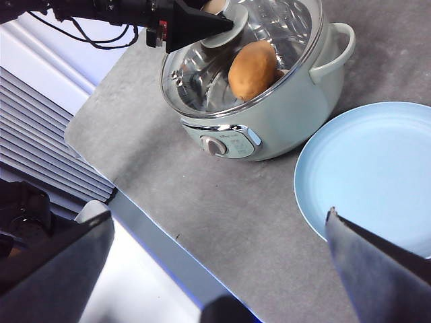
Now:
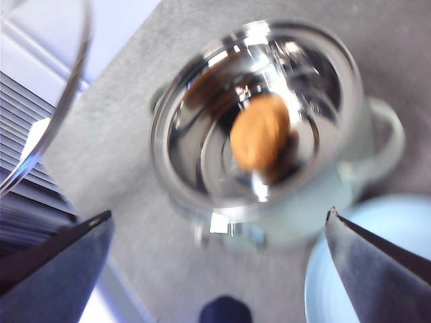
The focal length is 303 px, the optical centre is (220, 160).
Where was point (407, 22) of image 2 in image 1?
out of view
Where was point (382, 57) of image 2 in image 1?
[350, 13]
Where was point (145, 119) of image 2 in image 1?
[156, 92]
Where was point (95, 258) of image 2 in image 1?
on the gripper
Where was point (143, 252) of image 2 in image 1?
[161, 190]
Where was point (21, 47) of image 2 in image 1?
[39, 58]
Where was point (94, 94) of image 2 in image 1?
[110, 82]
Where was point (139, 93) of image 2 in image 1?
[150, 74]
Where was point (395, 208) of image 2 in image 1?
[362, 113]
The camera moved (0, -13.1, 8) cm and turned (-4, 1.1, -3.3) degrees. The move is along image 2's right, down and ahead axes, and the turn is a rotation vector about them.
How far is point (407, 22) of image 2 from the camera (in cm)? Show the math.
Match in image 1: out of view, so can't triangulate
Estimated depth ≈ 43.6 cm
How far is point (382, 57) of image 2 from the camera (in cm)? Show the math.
Match in image 1: (350, 13)
Lens distortion: small
Corrected for the turn = (350, 13) rotated by (4, -1.1, 3.3) degrees = (357, -5)
Shift in y = -5 - 57 = -62 px
Pixels from centre = -5 - 160 = -165 px
Depth = (focal length * move down - pixels from centre * move ahead) / shift = (303 * (-13.1) - (-165) * 8) / (-62) = (-3969.3 - (-1320)) / (-62) = -2649.3 / (-62) = 42.7 cm
